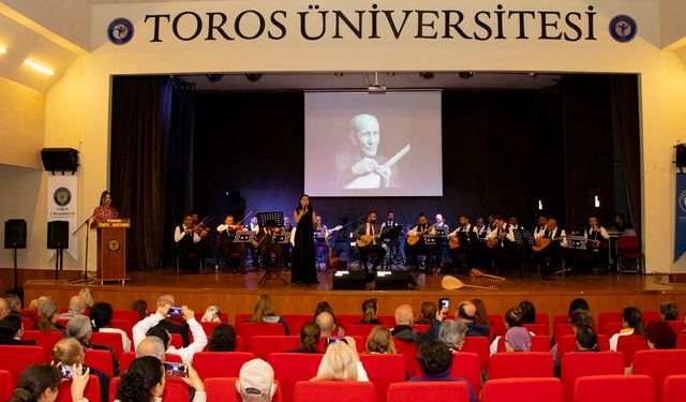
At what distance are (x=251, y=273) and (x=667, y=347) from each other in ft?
29.1

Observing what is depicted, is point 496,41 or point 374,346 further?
point 496,41

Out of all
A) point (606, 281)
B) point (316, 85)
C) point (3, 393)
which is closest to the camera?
point (3, 393)

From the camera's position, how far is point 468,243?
13.0 meters

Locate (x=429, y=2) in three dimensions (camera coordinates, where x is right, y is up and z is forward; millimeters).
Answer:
(1614, 3709, 11352)

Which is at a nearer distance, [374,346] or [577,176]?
[374,346]

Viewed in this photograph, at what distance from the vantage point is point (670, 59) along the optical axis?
11523mm

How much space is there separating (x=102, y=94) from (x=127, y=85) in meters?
0.92

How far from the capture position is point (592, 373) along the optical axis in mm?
3916

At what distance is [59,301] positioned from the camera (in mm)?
9484

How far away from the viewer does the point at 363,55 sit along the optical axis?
37.2ft

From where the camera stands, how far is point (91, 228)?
1073cm

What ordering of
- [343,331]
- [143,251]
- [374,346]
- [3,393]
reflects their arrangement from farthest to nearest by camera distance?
[143,251], [343,331], [374,346], [3,393]

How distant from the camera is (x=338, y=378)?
3168mm

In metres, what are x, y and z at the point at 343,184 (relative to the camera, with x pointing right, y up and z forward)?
(0.01, 0.40, 15.23)

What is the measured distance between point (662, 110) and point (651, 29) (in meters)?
1.56

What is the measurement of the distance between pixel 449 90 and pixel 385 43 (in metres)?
5.28

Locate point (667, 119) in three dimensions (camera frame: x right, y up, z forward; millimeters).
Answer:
(6195, 1556, 11594)

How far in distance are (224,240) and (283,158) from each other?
13.6ft

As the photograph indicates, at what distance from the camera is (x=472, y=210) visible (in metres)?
16.0

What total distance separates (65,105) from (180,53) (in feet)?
8.45

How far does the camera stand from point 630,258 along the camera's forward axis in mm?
11867

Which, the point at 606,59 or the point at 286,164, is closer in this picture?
the point at 606,59
